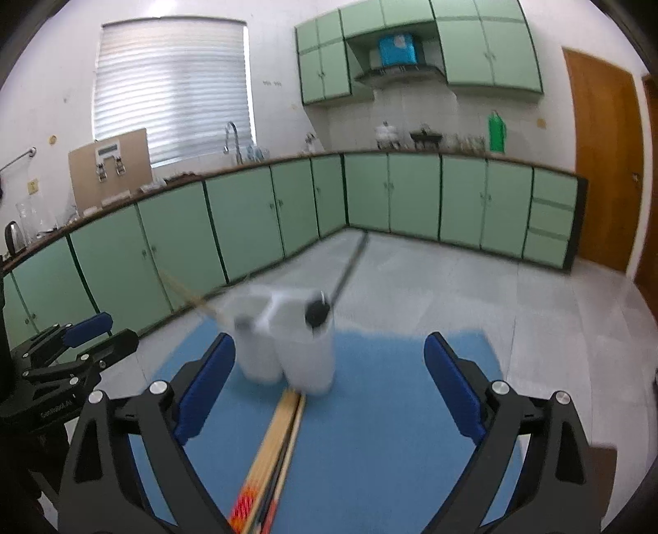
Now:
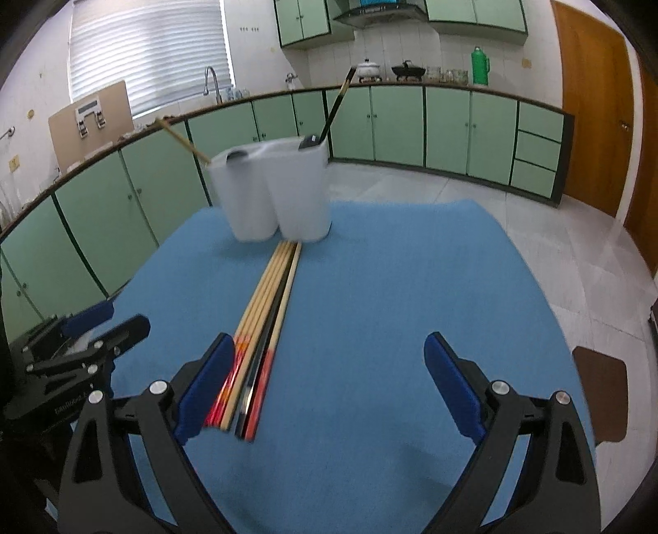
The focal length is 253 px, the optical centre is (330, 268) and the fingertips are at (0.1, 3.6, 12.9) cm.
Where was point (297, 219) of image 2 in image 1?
[302, 371]
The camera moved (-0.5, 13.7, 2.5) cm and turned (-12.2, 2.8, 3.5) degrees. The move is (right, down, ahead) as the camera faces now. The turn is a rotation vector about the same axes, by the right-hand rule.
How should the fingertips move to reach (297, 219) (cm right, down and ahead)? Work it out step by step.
Same point in image 1: (302, 371)
Lens distortion: too large to triangulate
Depth ≈ 30.3 cm
Right of the camera = (x − centre x) × depth ÷ focal length = (297 − 330) × 30.3 ÷ 253 = -4.0 cm
Down from the camera = (y − centre y) × depth ÷ focal length = (219 − 268) × 30.3 ÷ 253 = -5.9 cm
From the fingertips = (right, down, depth) − fingertips = (-4.0, -5.9, 30.3) − (0.1, 3.6, 12.9) = (-4.1, -9.5, 17.4) cm
If I closed now, would that point be between the fingertips? no
